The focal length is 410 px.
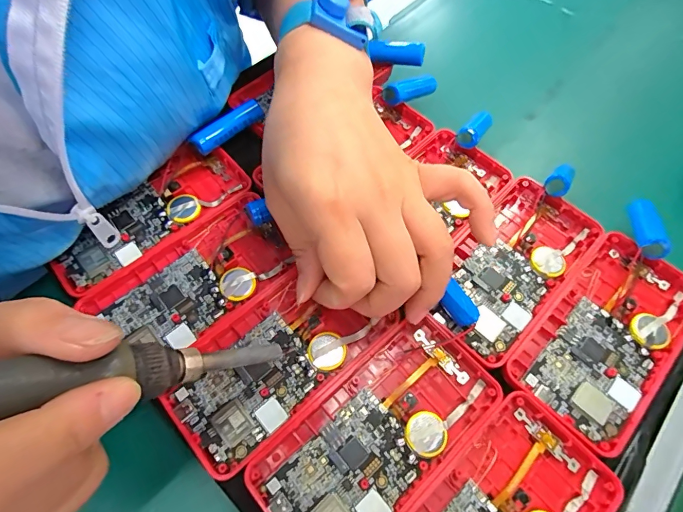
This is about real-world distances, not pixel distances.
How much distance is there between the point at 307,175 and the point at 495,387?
141 mm

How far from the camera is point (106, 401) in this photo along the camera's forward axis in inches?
4.60

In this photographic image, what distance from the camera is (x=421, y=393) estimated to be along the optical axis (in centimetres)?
21.0

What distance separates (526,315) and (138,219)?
0.771 feet

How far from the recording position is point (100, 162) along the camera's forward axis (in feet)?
0.672

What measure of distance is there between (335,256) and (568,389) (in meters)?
0.141

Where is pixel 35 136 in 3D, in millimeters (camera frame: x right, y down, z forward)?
(-137, -54, 182)

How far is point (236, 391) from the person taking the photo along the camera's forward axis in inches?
8.06

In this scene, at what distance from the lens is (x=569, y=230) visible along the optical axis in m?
0.256

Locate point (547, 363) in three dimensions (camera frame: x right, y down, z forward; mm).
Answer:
(110, 57, 216)

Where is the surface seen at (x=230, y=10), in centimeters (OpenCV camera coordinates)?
(-7.0, -15.5, 25.6)

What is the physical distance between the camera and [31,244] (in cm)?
20.7

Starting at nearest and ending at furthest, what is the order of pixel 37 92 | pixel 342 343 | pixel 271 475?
pixel 37 92
pixel 271 475
pixel 342 343

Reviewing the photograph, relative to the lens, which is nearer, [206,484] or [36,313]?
[36,313]

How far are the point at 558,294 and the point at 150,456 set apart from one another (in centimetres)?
23.7

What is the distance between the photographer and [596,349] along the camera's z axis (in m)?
0.219

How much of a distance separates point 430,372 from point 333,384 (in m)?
0.053

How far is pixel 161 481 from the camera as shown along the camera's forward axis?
0.658ft

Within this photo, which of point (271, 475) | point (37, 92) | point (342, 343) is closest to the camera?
point (37, 92)

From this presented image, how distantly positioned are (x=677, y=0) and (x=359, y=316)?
473 millimetres

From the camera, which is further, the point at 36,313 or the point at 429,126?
the point at 429,126

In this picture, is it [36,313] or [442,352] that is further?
[442,352]

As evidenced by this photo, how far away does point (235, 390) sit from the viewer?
8.07 inches
